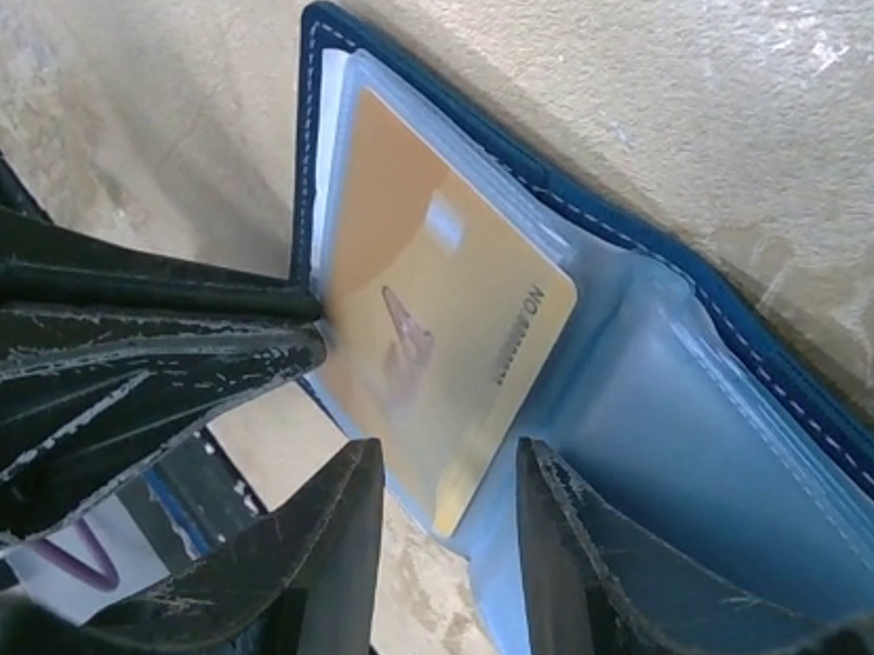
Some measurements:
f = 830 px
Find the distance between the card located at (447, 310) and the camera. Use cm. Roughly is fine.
The camera is 15 centimetres from the card located at (447, 310).
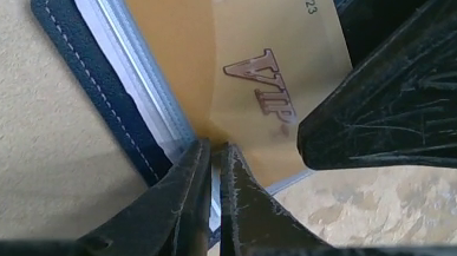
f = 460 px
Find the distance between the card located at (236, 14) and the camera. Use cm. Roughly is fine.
The camera is 13 centimetres from the card located at (236, 14).
